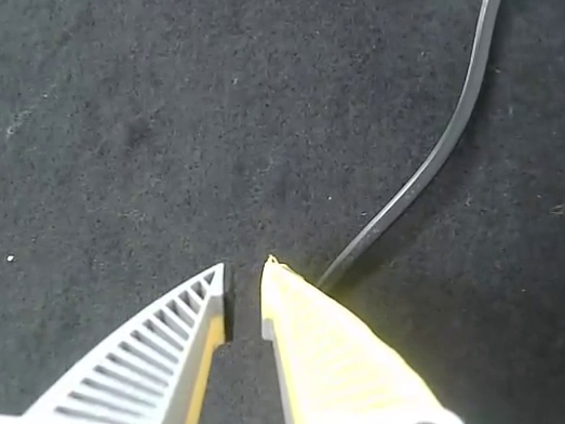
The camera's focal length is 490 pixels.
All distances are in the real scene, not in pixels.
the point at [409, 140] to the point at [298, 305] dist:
7.4 centimeters.
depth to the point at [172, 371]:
8.9 centimeters.
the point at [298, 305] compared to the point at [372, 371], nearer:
The point at [372, 371].
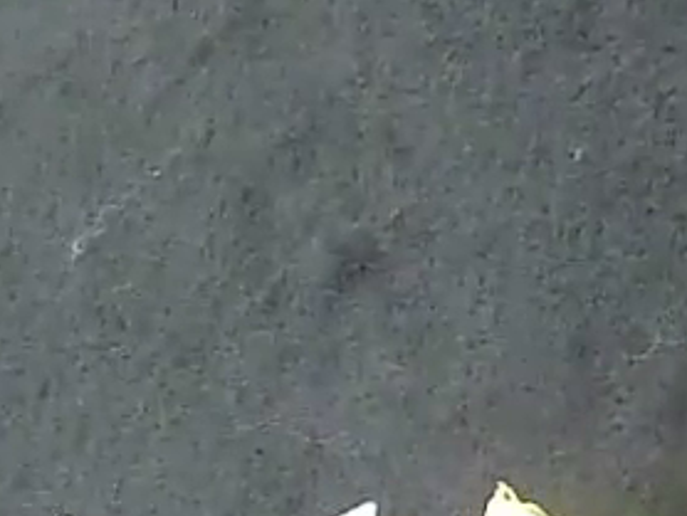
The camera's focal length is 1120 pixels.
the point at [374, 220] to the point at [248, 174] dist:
2.7 centimeters.
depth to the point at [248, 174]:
20.4 centimeters.
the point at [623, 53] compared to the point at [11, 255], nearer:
The point at [623, 53].
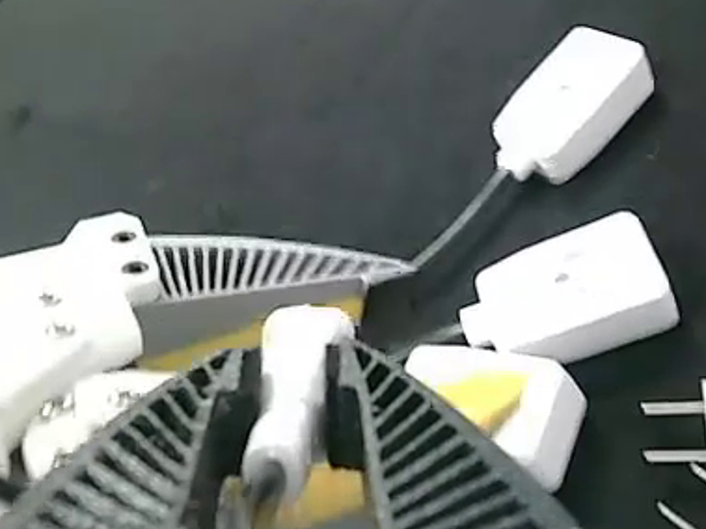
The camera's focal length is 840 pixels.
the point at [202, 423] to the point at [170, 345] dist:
7.4 centimeters.
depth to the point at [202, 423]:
10.8 centimeters.
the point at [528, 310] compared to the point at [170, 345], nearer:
The point at [170, 345].
